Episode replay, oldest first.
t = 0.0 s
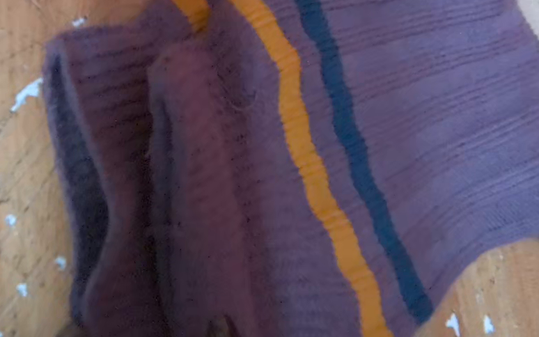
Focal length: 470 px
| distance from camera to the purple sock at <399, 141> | 160 millimeters |
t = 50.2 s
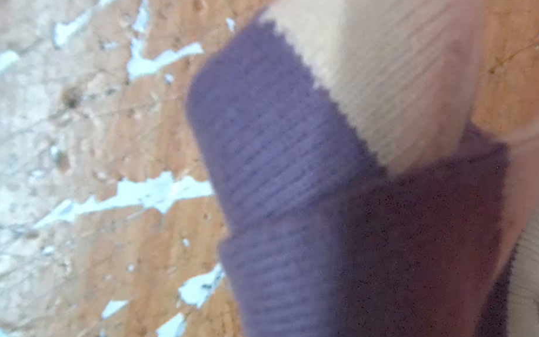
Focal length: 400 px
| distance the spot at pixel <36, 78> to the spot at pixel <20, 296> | 45 millimeters |
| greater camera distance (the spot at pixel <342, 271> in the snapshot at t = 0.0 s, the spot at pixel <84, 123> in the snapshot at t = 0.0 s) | the spot at pixel <342, 271> in the snapshot at t = 0.0 s |
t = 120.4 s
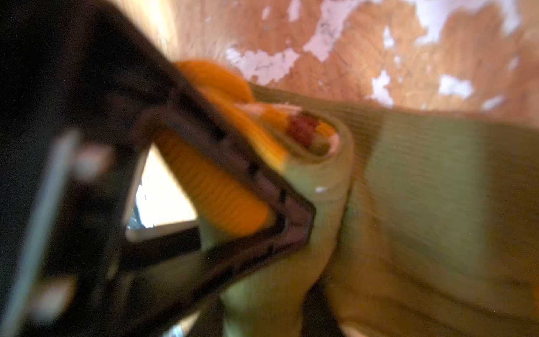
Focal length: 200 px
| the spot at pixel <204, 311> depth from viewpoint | 67 millimeters |
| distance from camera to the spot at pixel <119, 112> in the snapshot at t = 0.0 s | 103 millimeters |
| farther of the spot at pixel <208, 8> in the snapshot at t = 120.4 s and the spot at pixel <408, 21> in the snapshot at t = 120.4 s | the spot at pixel <208, 8> in the snapshot at t = 120.4 s |
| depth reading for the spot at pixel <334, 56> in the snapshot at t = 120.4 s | 82 millimeters |
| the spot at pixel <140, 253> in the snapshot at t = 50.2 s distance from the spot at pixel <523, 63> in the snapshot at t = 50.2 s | 111 millimeters |
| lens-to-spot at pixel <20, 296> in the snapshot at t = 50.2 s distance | 101 millimeters |
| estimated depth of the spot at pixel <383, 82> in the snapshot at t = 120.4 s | 78 millimeters |
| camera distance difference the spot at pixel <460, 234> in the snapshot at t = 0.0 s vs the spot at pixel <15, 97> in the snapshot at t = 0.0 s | 81 millimeters |
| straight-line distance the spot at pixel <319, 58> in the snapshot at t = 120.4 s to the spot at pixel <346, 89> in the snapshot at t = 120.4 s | 17 millimeters |
